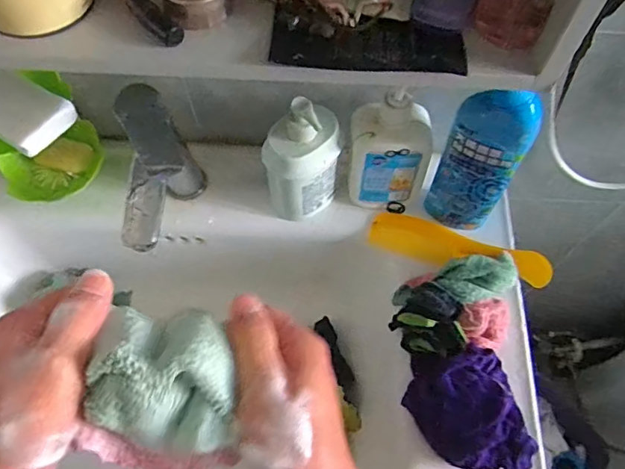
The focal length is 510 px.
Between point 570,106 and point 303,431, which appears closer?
point 303,431

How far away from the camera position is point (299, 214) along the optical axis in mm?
599

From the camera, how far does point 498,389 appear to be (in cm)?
48.2

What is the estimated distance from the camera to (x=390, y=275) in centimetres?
57.7

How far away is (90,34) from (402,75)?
23.7 cm

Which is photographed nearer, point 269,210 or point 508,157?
point 508,157

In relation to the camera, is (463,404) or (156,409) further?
(463,404)

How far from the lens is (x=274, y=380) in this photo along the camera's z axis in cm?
28.3

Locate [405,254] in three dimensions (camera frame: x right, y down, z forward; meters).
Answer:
(0.110, 0.023, 0.599)

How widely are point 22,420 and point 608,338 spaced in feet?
3.864

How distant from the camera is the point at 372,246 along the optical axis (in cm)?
58.7

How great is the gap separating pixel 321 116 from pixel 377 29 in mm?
149

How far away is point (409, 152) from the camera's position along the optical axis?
52.3 centimetres

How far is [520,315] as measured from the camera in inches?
21.63

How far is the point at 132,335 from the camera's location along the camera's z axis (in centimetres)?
28.4

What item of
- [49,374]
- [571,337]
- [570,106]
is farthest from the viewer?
[571,337]

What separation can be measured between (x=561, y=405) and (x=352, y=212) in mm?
730

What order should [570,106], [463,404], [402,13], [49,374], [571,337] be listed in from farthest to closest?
[571,337]
[570,106]
[463,404]
[402,13]
[49,374]

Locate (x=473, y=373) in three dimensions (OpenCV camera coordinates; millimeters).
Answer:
(154, 133, 488)

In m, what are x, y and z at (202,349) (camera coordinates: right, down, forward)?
(-0.060, 0.063, 0.280)

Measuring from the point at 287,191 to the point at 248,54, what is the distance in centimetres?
19.0

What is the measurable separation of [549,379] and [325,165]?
90.7 cm

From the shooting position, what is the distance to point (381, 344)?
0.573 meters
